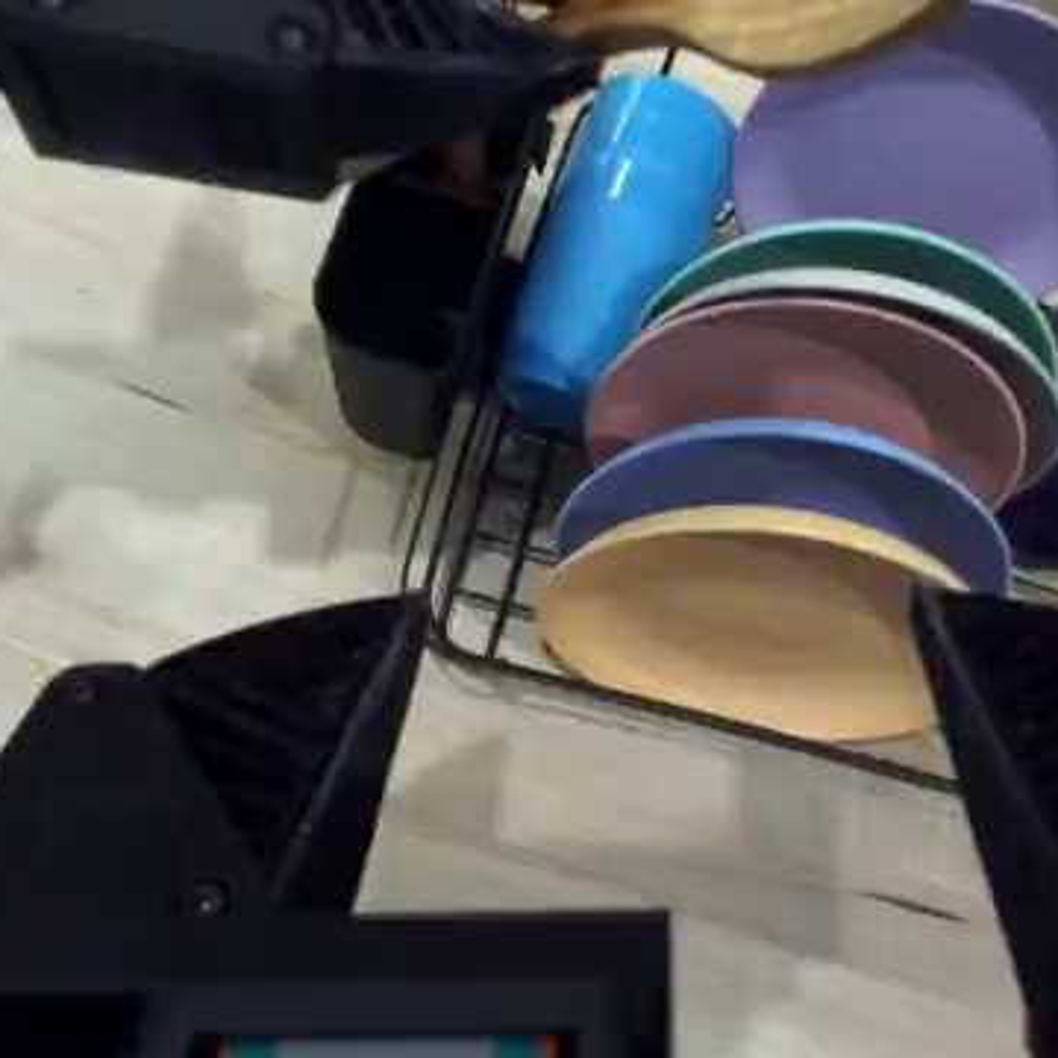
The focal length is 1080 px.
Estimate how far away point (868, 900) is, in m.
0.480
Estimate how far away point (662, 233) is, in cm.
45.6
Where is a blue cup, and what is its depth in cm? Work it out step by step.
Pixel: (636, 201)
Endpoints: (549, 428), (684, 83)
Apparent span = √((684 − 549)² + (428 − 83)²) = 370 px
True span ≈ 16.1 cm
Distance from the camera = focal length × true span ÷ apparent span = 1080 × 16.1 ÷ 370 = 47.0 cm
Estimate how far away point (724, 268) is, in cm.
40.0
